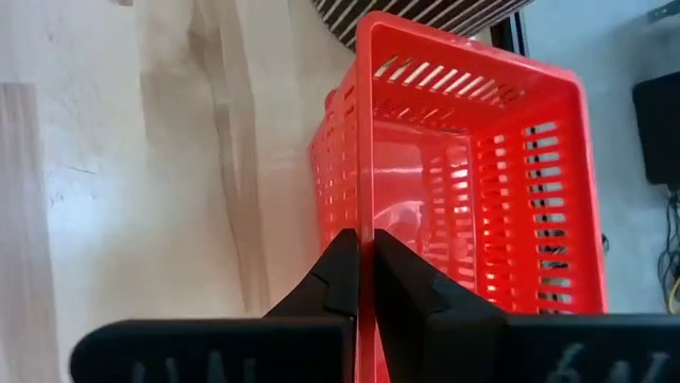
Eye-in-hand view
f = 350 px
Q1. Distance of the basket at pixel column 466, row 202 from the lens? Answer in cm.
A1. roughly 19 centimetres

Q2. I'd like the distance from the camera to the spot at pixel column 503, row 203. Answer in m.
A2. roughly 0.18 metres

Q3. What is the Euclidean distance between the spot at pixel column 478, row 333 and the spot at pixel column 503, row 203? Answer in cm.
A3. roughly 15 centimetres

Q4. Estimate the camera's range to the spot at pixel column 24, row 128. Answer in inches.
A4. roughly 6 inches

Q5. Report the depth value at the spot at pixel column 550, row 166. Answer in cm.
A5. roughly 16 centimetres

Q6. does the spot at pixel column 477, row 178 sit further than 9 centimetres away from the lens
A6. yes

